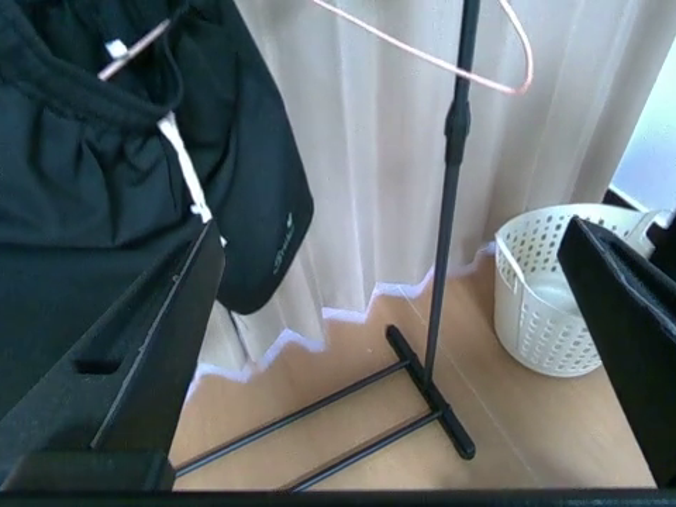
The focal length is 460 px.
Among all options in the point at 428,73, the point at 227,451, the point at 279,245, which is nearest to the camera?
the point at 279,245

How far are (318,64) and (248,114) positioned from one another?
0.30 meters

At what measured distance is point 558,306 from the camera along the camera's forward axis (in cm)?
135.4

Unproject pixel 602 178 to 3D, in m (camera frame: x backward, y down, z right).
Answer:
(-1.472, -0.251, 0.876)

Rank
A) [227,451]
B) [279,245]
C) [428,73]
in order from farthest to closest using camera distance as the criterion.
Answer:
1. [227,451]
2. [428,73]
3. [279,245]

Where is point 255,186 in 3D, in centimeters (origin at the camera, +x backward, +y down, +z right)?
(-63.7, -9.2, -11.3)

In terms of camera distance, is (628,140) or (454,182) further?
(628,140)

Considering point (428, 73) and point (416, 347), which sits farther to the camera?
point (416, 347)

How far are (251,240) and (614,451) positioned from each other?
1.04m

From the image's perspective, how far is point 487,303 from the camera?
56.76 inches

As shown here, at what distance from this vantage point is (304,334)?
1.37m

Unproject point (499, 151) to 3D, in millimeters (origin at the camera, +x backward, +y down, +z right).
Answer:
(-1184, -269, 424)

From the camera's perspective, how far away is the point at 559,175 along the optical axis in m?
1.36

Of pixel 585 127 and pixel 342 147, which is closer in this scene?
pixel 342 147

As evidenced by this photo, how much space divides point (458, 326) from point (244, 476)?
731 mm

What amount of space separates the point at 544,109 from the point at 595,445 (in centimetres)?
85.5

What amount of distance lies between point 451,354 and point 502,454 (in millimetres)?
304

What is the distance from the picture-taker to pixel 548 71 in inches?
41.35

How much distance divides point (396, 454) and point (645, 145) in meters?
1.23

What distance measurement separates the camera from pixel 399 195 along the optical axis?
1166 mm

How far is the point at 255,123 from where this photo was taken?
0.62 meters

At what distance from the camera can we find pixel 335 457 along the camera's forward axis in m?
1.15

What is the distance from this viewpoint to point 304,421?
48.14 inches
